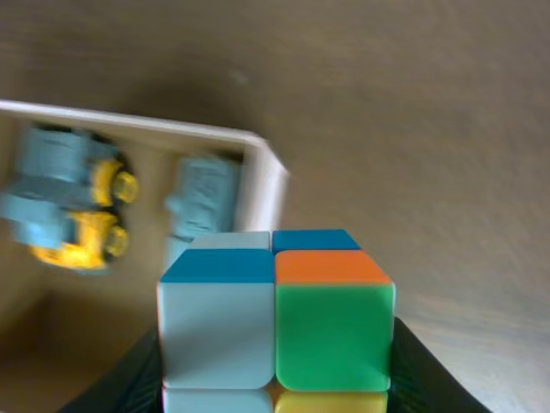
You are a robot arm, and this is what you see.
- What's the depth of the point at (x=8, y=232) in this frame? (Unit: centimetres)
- Somewhere near 25.5 cm.
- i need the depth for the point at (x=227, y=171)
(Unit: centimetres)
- Around 22.5 cm.
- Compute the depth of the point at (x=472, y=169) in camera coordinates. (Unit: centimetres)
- Around 27.2 cm.
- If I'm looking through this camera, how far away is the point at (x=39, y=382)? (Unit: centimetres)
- Looks like 26.4 cm.
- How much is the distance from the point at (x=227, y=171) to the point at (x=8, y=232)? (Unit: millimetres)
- Straight line: 169 mm.
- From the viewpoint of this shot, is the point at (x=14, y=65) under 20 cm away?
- No
